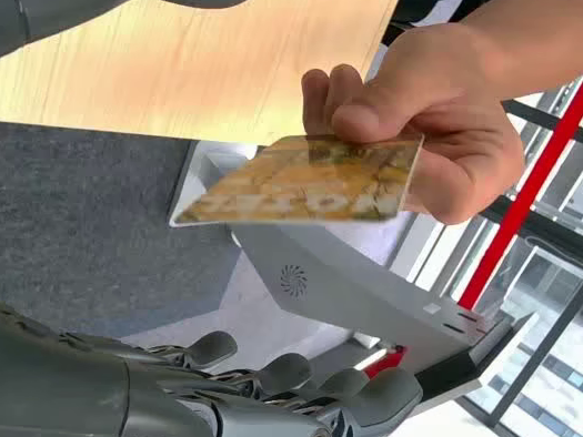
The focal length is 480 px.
How far from the camera would you say the spot at pixel column 192, row 256 is? Tell me briefly. The z-distance from the camera to the spot at pixel column 192, row 256 is 1.80 m.
How far from the camera would you say the spot at pixel column 279, row 80 is? Tell me briefly. The z-distance from the camera to the spot at pixel column 279, row 80 is 0.50 m.
How far from the camera would you say the spot at pixel column 230, row 271 is? Tell me briefly. The z-distance from the camera to the spot at pixel column 230, row 271 is 2.05 m.
How far from the camera would you say the spot at pixel column 333, row 272 is? Tell me briefly. The z-distance from the camera to the spot at pixel column 333, row 272 is 1.27 m.
How far from the camera would you say the spot at pixel column 569, row 371 is? Tell me briefly. The z-distance from the camera to the spot at pixel column 569, row 371 is 3.45 m.
How far from the camera would you say the spot at pixel column 416, row 236 is? Tell me briefly. The z-distance from the camera to the spot at pixel column 416, row 236 is 3.66 m.
